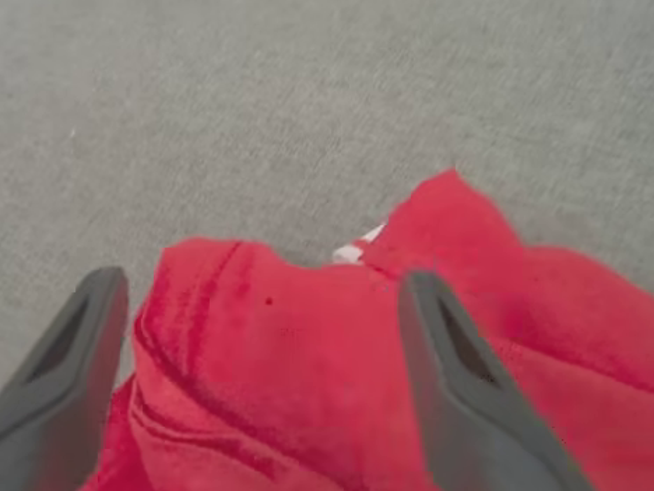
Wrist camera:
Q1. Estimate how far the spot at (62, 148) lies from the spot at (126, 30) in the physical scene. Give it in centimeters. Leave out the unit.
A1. 7.5

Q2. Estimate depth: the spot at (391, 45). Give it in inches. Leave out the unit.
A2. 10.3

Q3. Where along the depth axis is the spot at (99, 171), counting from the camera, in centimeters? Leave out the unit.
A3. 25.6

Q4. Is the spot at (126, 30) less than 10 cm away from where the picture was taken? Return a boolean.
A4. False

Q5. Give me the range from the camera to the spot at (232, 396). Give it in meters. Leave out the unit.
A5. 0.163

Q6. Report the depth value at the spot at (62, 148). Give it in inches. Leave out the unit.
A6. 10.6

